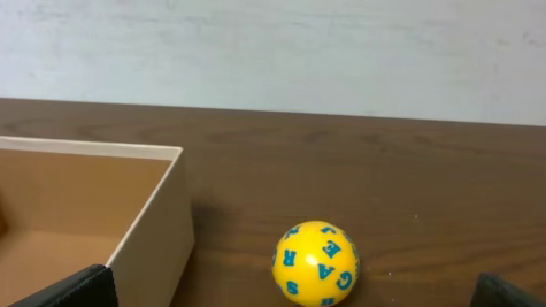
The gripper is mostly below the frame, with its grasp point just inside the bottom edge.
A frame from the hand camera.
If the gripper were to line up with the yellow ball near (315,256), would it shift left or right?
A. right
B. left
A. right
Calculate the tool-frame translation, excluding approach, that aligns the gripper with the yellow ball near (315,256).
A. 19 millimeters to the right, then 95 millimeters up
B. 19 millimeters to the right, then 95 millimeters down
B. 19 millimeters to the right, then 95 millimeters down
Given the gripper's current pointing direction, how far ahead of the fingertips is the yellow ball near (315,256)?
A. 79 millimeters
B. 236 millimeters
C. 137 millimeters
C. 137 millimeters
